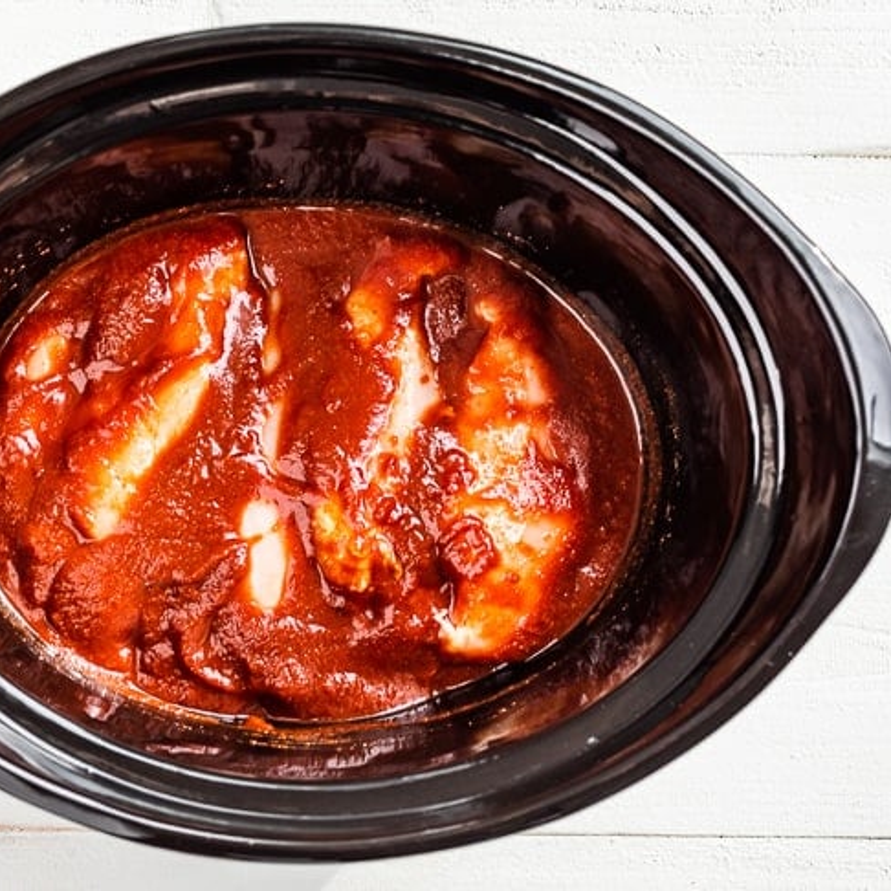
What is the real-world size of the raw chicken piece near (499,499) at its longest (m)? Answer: approximately 0.125 meters
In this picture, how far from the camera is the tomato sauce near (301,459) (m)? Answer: approximately 0.663 meters
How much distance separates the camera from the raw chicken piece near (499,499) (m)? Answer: approximately 0.663 meters
